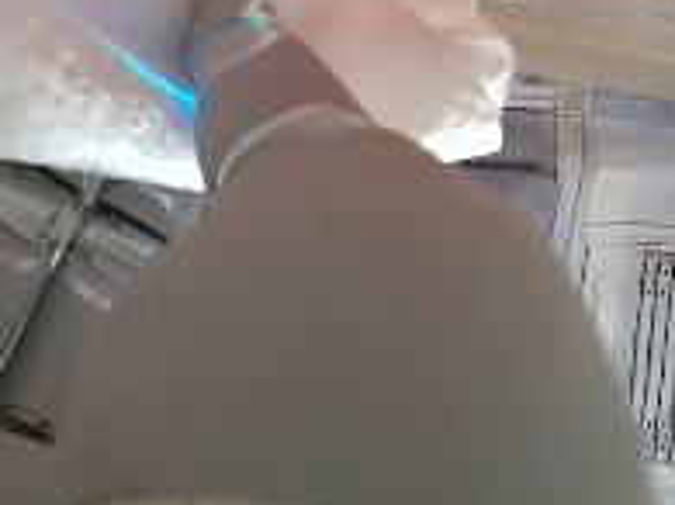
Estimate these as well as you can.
Input: Please report the distance between the lens and the surface at 545,226. Give it in centimetres. Return JSON.
Output: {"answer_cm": 79.5}
Input: Range to the surface at 624,271? Give it in centimetres. Return JSON.
Output: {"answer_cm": 82.2}
Input: Find the distance between the surface at 576,264 and the surface at 555,91. Give it in centimetres. Return JSON.
Output: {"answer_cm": 15.2}
Input: Check whether the distance from the camera to the surface at 555,91 exceeds 40 cm. Return JSON.
Output: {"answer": true}
Input: Estimate how far from the lens the surface at 527,39 is. Give it in centimetres. Return JSON.
Output: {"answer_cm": 59.6}
Input: What is the Euclidean distance between the surface at 572,247 and the surface at 624,271? Give it in centimetres. Return JSON.
Output: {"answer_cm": 5.6}
Input: depth from camera for the surface at 572,247
Give it in centimetres. Return JSON.
Output: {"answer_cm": 80.5}
